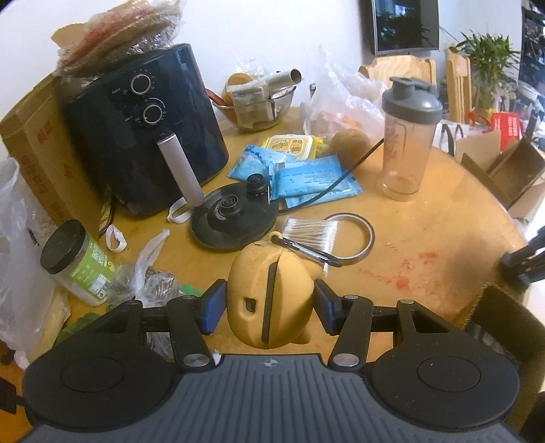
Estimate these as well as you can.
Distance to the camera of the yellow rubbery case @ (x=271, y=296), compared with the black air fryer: closer.
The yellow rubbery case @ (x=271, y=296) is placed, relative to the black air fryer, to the right in this shot.
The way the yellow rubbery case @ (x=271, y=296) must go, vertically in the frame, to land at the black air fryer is up.
